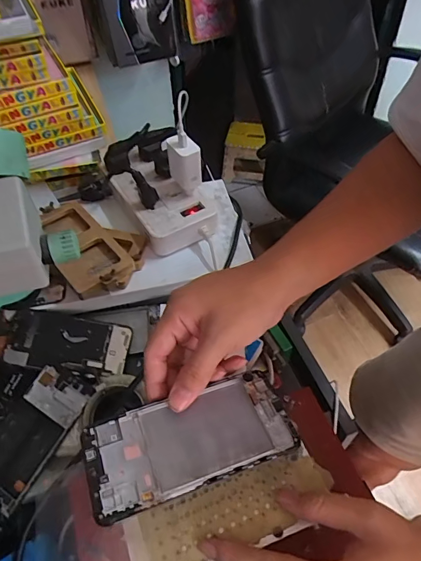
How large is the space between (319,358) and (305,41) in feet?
3.299

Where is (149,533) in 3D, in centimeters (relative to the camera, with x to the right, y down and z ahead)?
(-4.7, 19.5, 31.7)

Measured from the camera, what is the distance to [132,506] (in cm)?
27.9

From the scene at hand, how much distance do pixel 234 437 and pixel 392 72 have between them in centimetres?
151.8

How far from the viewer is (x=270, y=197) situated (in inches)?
49.23

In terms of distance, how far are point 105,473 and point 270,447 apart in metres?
0.122

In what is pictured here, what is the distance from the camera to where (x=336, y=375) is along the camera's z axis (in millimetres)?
1464

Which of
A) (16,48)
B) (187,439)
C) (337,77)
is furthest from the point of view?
(337,77)

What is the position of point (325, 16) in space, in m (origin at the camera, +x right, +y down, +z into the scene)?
(0.301, -0.693, 1.080)

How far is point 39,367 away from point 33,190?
34.7cm

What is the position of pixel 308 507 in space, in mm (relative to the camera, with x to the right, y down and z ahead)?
(72, 167, 303)

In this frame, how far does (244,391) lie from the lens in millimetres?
345

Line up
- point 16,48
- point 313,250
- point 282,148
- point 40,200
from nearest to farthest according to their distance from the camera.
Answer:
point 313,250, point 16,48, point 40,200, point 282,148

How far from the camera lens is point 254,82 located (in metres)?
0.982

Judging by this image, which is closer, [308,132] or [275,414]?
[275,414]

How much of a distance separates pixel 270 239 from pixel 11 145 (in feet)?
4.728

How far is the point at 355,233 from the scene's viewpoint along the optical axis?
38.4 cm

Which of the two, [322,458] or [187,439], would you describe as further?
[322,458]

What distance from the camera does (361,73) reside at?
4.122ft

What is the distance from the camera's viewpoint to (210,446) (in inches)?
12.18

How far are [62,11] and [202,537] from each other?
3.866 ft

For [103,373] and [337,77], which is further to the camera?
[337,77]

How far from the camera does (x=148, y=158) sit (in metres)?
0.643
